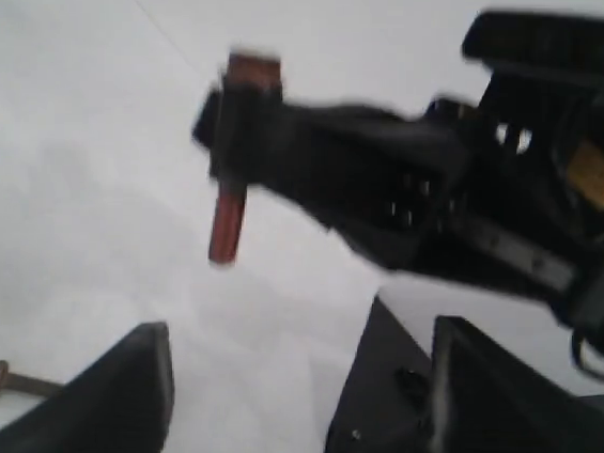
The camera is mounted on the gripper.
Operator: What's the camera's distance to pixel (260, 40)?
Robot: 667 mm
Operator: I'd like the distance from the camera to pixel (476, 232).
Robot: 196 mm
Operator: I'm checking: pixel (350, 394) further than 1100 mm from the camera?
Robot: no
